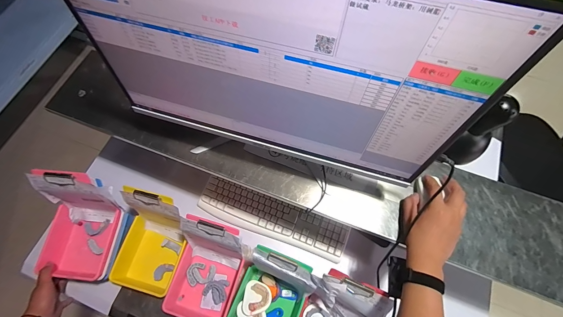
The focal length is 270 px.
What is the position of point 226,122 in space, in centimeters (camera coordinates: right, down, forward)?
(-9.8, -6.4, 48.1)

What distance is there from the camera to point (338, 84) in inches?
13.38

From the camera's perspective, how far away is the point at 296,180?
570 millimetres

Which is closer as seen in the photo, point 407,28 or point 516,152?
point 407,28

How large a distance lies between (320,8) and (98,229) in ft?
2.40

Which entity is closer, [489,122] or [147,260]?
[489,122]

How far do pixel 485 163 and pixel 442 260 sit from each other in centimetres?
52.5

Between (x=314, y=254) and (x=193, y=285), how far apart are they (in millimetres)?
321

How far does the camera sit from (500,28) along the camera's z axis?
240mm

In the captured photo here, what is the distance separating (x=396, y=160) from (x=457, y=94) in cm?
15.9

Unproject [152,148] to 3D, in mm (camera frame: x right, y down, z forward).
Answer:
(-282, -21, 587)

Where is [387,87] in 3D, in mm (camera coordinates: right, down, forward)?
(124, -82, 323)

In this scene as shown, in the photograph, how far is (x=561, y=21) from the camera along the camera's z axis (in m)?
0.23

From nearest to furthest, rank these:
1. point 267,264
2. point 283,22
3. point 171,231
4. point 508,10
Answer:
point 508,10 < point 283,22 < point 267,264 < point 171,231

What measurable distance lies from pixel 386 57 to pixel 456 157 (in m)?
0.47

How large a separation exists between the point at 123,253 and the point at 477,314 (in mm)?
910

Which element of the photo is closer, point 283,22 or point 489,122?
point 283,22

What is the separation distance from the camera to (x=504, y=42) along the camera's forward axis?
24.9cm

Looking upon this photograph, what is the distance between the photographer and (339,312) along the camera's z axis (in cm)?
62.7

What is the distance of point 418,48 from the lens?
0.901 ft

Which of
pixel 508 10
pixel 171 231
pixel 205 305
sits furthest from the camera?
pixel 171 231

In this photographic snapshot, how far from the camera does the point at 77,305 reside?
4.232ft

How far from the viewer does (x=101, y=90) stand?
2.145ft
